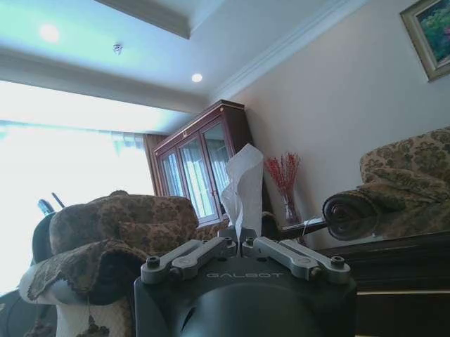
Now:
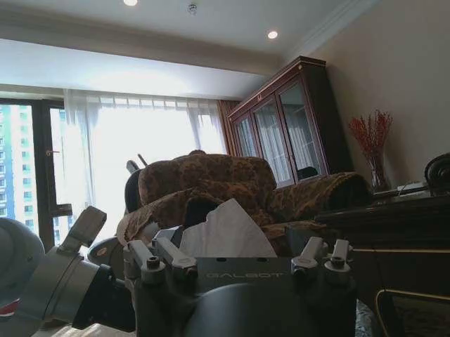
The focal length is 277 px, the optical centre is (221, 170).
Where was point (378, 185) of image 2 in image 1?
[291, 218]
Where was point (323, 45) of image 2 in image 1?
[242, 91]
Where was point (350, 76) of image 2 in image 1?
[265, 119]
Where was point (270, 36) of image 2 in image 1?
[195, 79]
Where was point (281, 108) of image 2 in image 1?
[205, 146]
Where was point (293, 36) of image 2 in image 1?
[216, 80]
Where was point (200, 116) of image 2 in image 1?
[125, 150]
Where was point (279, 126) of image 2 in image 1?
[203, 162]
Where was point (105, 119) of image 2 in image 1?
[14, 150]
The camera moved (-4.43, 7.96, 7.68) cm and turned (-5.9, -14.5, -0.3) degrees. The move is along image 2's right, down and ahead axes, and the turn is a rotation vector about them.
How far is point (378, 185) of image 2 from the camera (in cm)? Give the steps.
Match in image 1: (291, 218)
Lens distortion: small
Corrected for the turn = (291, 218) rotated by (5.9, 14.5, 0.3) degrees = (371, 193)
Parallax in y = 193 - 185 = 8 px, too small to triangulate
Depth ≈ 254.1 cm
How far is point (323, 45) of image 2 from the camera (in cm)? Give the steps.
Match in image 1: (242, 91)
Lens distortion: small
Corrected for the turn = (242, 91) rotated by (5.9, 14.5, 0.3) degrees = (318, 54)
Parallax in y = 54 - 45 = 9 px, too small to triangulate
Depth ≈ 321.0 cm
